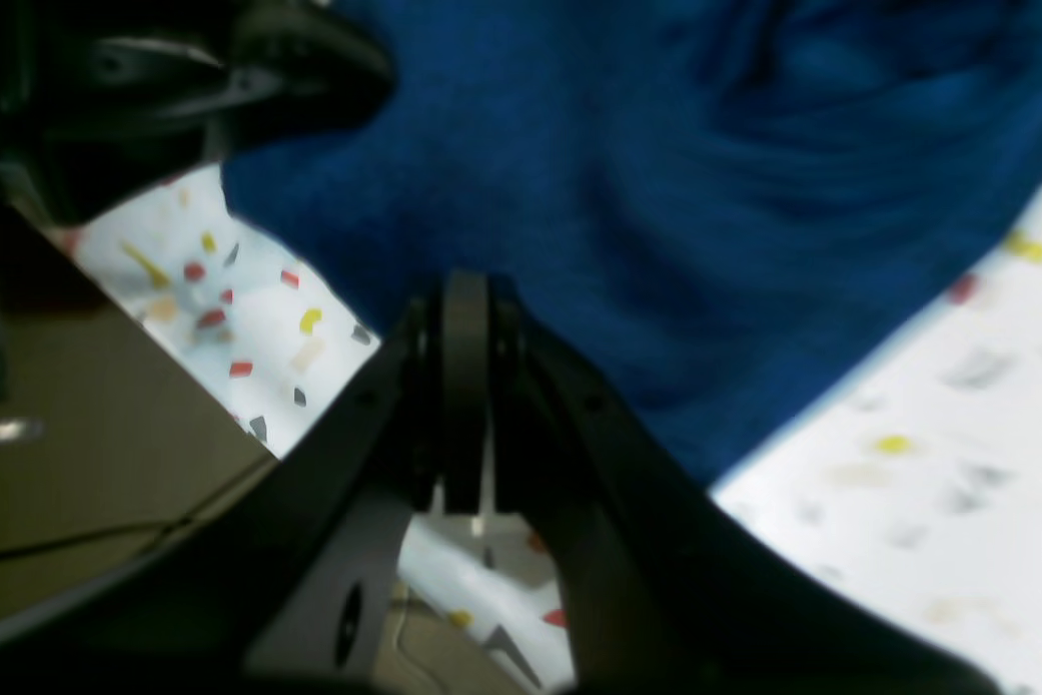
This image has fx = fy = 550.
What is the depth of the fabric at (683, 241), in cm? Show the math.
Actual span ≈ 22.4 cm
Edge pixels: (283, 241), (998, 241)
Span in the image = 998 - 283 = 715 px
Distance from the camera = focal length * actual span / span in the image = 550 * 22.4 / 715 = 17.2 cm
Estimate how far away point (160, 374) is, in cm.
126.3
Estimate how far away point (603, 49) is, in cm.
17.5
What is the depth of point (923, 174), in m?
0.15
